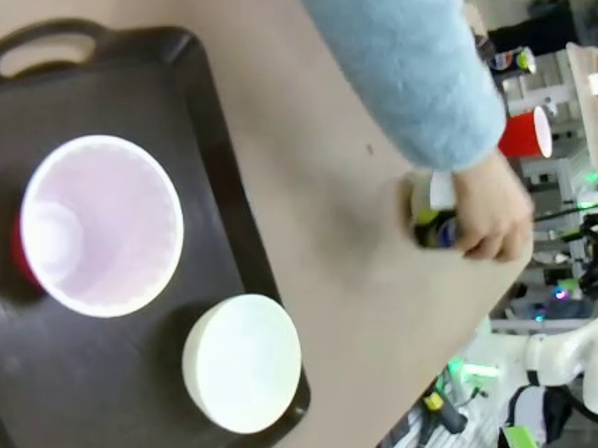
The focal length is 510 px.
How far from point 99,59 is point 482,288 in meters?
0.739

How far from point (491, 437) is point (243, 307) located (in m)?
1.069

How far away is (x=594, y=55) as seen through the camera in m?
2.315

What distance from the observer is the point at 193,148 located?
17.38 inches

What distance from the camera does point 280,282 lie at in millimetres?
505

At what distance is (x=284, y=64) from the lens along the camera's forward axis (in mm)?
542

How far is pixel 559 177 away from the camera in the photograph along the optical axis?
2350 millimetres

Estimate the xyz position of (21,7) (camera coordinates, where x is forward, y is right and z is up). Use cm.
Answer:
(32.8, -21.6, 16.9)

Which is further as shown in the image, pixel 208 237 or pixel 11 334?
pixel 208 237

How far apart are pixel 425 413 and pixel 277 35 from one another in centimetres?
76.9

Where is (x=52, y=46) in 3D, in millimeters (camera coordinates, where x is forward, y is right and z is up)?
(345, -191, 138)

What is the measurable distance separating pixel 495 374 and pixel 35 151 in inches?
39.34

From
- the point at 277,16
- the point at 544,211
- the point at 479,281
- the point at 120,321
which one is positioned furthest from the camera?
the point at 544,211

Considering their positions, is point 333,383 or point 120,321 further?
point 333,383

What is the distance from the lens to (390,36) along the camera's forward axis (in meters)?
0.370

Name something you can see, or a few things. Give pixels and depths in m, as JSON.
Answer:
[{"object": "can", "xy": [432, 211], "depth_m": 0.658}]

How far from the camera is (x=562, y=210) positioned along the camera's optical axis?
7.763 feet

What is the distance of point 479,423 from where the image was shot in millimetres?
1098
